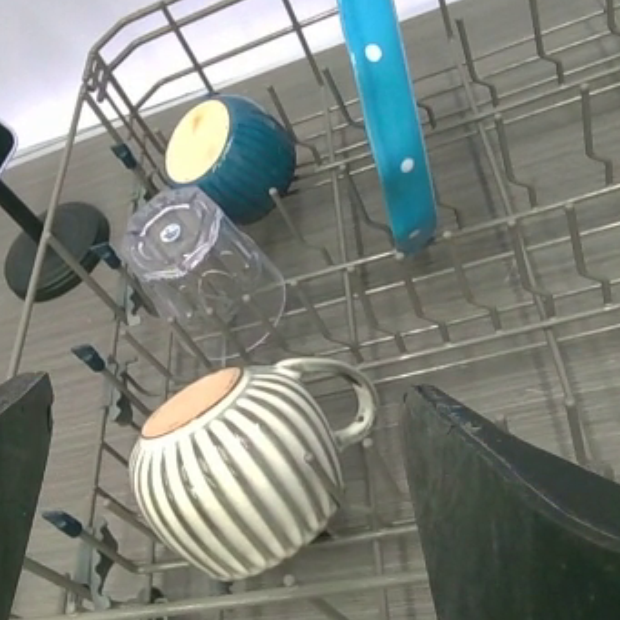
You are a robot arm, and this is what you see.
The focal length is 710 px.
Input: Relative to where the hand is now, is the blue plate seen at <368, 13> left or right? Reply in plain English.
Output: Relative to the end effector, the blue plate falls on the right.
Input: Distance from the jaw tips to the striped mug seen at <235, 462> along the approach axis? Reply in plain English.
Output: Only counting the approach direction, the striped mug seen at <235, 462> is forward of the fingertip plane by 2.6 inches.
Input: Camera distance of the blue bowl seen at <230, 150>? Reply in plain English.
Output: Relative to the camera, the blue bowl seen at <230, 150> sits at a depth of 18.1 inches.
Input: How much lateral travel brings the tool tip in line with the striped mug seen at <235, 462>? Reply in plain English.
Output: The side-to-side move that centers the gripper on the striped mug seen at <235, 462> is 0.1 inches to the right.
